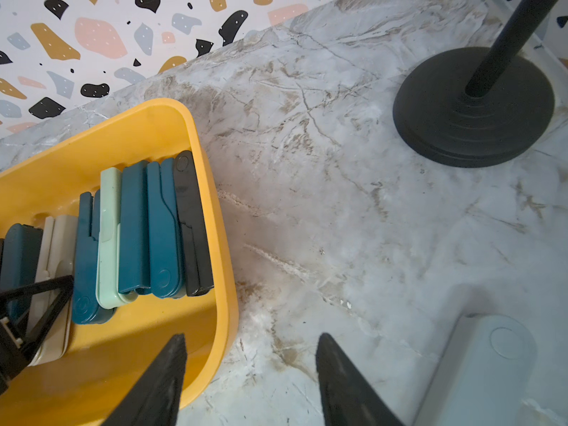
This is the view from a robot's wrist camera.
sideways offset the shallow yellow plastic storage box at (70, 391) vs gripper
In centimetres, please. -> I'd say 18.4 cm left.
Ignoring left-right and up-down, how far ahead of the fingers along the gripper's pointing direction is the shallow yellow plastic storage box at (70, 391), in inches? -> 3.0 in from the fingertips.
